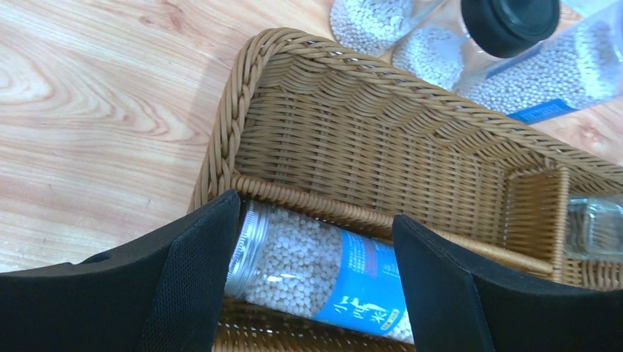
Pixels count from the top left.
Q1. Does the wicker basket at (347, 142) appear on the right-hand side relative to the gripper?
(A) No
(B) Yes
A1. B

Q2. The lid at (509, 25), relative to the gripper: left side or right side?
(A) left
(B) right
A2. B

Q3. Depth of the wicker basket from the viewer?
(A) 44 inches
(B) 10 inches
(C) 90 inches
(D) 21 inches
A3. B

